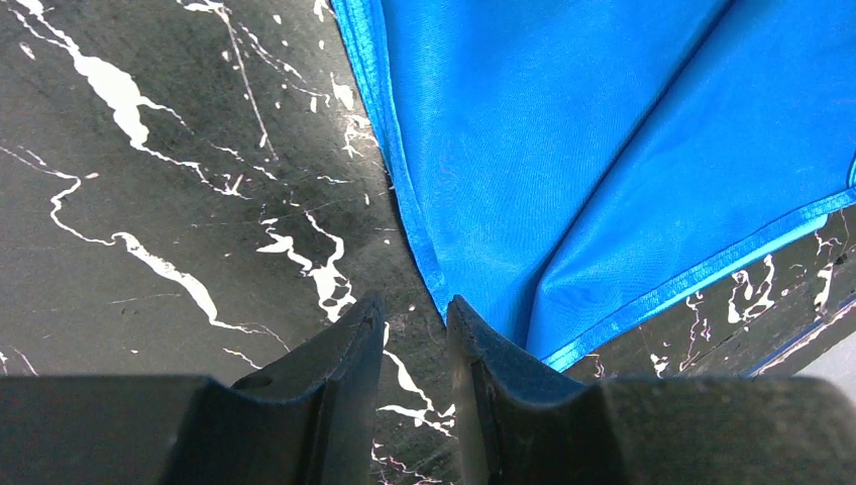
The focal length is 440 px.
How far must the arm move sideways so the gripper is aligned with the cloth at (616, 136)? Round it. 9 cm right.
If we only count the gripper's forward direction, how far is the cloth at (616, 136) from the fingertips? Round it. 8 cm.
